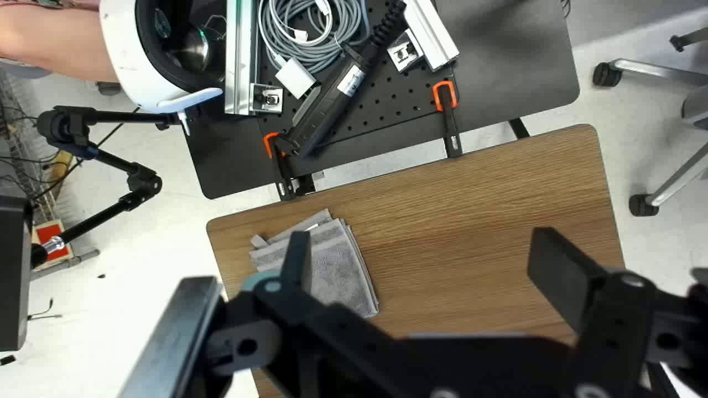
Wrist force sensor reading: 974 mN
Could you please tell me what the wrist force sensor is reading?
The wrist force sensor reads 974 mN.
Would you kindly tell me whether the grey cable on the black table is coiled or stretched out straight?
The grey cable is coiled.
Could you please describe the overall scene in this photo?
The view looks down on a wood-topped table with grey cloth on it, beside a black table holding cables, metal bars and other equipment. Dark gripper parts fill the bottom of the view. The floor is pale, and chair legs with casters are visible on the right.
Which is at less depth: the clamp at (x=282, y=175) or point (x=638, y=234)?
The clamp at (x=282, y=175)
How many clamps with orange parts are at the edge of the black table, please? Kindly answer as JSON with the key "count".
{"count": 2}
Report the depth difference of the table at (x=469, y=231) with respect to point (x=569, y=296). (Unit: inches)
20 inches
